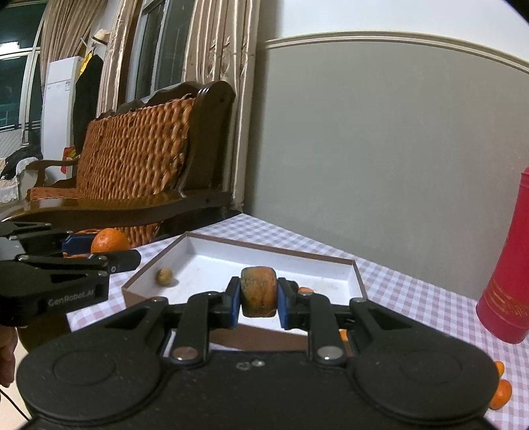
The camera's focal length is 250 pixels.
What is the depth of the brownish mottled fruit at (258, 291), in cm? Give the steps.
Actual size ≈ 2.9 cm
Opposite edges: (258, 266), (258, 317)
Size in pixels = 317 - 266 = 51 px
Distance from the camera = focal length × actual size / size in pixels = 250 × 2.9 / 51 = 14.2 cm
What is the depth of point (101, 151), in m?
1.167
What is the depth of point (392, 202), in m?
0.508
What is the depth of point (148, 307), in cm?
8.1
